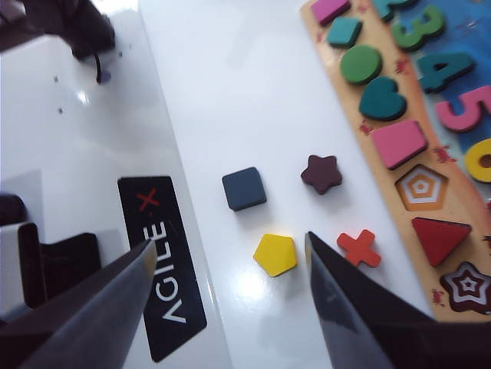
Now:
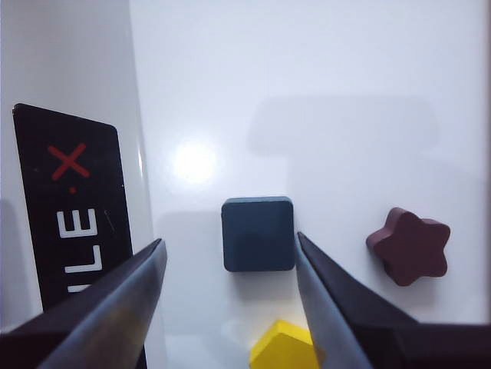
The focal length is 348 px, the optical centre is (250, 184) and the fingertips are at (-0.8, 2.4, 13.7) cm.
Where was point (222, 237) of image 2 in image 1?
[225, 194]
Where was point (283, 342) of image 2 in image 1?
[267, 238]
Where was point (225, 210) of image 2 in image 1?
[224, 179]
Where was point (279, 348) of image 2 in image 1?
[266, 242]
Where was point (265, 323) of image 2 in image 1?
[258, 238]
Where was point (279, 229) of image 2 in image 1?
[252, 180]
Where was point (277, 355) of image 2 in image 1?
[266, 246]
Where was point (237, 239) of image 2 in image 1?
[233, 191]
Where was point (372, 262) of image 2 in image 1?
[306, 187]
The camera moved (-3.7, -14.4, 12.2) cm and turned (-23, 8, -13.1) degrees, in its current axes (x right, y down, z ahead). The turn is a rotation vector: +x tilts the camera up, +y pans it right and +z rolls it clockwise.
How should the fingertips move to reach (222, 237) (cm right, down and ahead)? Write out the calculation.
Match in image 1: (225, 194)
Lens distortion: small
Without the rotation = (225, 194) rotated by (23, -8, 13.1) degrees = (187, 35)
Shift in y = 35 - 237 = -202 px
Pixels from centre = 35 - 184 = -149 px
Depth = (focal length * move down - pixels from centre * move ahead) / shift = (348 * (-14.4) - (-149) * 12.2) / (-202) = (-5011.2 - (-1817.8)) / (-202) = -3193.4 / (-202) = 15.8 cm
Right of the camera = (x - centre x) * depth / focal length = (222 - 250) * 15.8 / 348 = -1.3 cm
Down from the camera = (y - centre y) * depth / focal length = (237 - 184) * 15.8 / 348 = 2.4 cm
From the fingertips = (right, down, depth) - fingertips = (-1.3, 2.4, 15.8) - (-0.8, 2.4, 13.7) = (-0.5, 0.0, 2.1) cm
Is that point where the fingertips would close? no
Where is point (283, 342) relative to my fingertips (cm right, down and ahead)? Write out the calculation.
Match in image 1: (267, 238)
Lens distortion: small
Without the rotation = (267, 238) rotated by (23, -8, 13.1) degrees = (221, 94)
Shift in y = 94 - 342 = -248 px
Pixels from centre = 94 - 184 = -90 px
Depth = (focal length * move down - pixels from centre * move ahead) / shift = (348 * (-14.4) - (-90) * 12.2) / (-248) = (-5011.2 - (-1098)) / (-248) = -3913.2 / (-248) = 15.8 cm
Right of the camera = (x - centre x) * depth / focal length = (283 - 250) * 15.8 / 348 = 1.5 cm
Down from the camera = (y - centre y) * depth / focal length = (342 - 184) * 15.8 / 348 = 7.2 cm
From the fingertips = (right, down, depth) - fingertips = (1.5, 7.2, 15.8) - (-0.8, 2.4, 13.7) = (2.3, 4.8, 2.1) cm
Is that point where the fingertips would close? no
